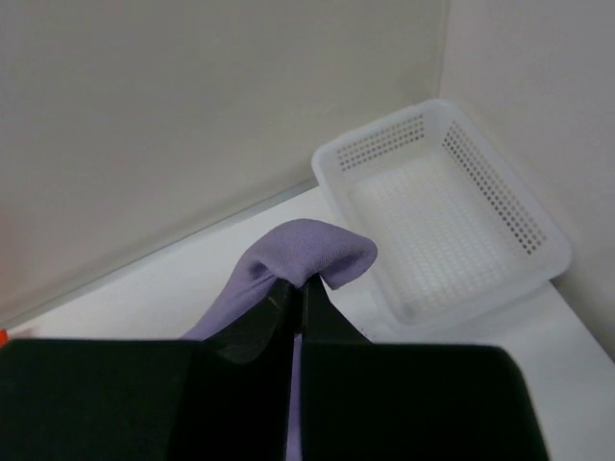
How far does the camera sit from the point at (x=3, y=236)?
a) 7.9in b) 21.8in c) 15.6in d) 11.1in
b)
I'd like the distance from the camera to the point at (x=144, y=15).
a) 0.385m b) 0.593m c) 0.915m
a)
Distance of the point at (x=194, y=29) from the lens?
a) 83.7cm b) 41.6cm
b)
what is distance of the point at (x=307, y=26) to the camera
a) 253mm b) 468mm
b)
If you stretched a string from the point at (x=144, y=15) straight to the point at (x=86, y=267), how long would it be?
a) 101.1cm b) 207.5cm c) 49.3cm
c)
